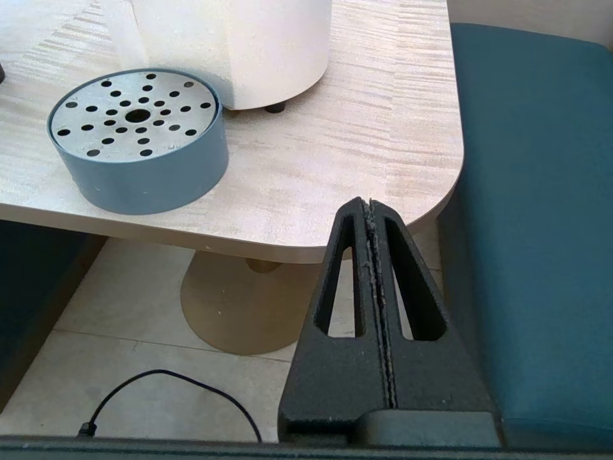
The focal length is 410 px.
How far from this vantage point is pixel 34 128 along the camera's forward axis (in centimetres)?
36.4

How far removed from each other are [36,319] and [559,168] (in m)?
1.177

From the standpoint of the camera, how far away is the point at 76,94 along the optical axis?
31.4cm

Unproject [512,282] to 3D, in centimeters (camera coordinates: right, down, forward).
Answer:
(31.8, 8.1, 61.5)

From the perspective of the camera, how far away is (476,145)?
2.744 ft

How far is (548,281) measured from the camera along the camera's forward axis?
24.15 inches

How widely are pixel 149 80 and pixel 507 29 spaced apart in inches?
48.20

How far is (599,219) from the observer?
697mm

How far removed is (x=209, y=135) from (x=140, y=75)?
90 mm

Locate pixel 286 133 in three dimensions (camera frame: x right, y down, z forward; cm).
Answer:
(-1.8, -8.6, 37.0)

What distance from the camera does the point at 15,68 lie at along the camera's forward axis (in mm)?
417

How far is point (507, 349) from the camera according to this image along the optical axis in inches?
21.79

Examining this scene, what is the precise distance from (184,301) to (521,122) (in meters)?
0.926

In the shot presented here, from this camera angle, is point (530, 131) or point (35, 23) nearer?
point (35, 23)

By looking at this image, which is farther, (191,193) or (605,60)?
(605,60)

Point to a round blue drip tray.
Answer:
[138, 137]

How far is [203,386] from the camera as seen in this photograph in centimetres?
95.6

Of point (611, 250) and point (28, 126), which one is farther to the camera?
point (611, 250)
